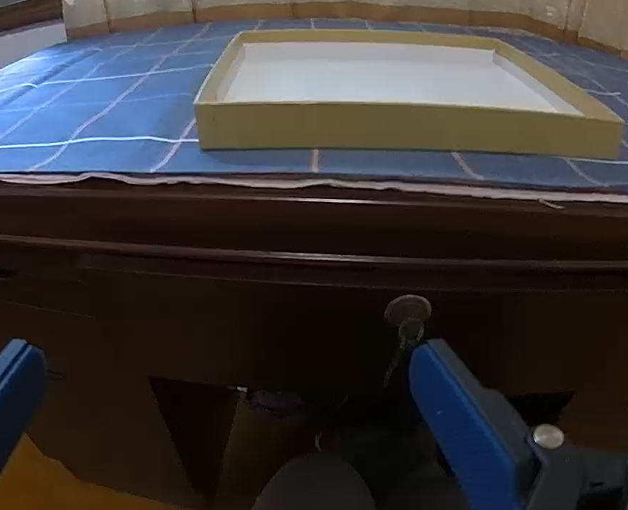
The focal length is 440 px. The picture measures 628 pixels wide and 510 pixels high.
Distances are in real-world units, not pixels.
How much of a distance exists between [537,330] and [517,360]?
0.035 meters

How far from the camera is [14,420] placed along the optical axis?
0.260 ft

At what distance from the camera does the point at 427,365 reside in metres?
0.108

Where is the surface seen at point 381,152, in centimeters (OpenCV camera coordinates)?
(4.2, -6.1, 26.2)

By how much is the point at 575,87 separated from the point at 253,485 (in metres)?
0.864

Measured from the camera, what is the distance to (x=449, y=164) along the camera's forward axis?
0.830 ft

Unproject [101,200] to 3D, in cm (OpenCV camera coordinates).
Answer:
(-12.2, -3.1, 23.2)

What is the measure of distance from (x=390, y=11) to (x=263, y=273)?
0.613 metres

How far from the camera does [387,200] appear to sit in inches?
8.99

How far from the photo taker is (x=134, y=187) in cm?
23.4

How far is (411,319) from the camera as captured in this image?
28.5 centimetres

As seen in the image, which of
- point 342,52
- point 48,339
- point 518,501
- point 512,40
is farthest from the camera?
point 512,40

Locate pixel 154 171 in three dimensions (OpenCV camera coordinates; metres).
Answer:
(-0.091, -0.048, 0.239)

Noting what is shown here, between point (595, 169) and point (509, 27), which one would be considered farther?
point (509, 27)

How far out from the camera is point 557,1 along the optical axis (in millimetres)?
613

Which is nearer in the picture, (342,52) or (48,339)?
(48,339)

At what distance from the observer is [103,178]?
0.237m

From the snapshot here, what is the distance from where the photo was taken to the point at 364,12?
0.679m

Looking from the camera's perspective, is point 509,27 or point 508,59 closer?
point 508,59

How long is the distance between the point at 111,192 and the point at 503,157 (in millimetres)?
244

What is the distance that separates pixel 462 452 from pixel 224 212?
0.183 meters

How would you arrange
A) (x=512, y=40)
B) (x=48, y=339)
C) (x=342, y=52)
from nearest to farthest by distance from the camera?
(x=48, y=339), (x=342, y=52), (x=512, y=40)

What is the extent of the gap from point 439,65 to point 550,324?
317 mm
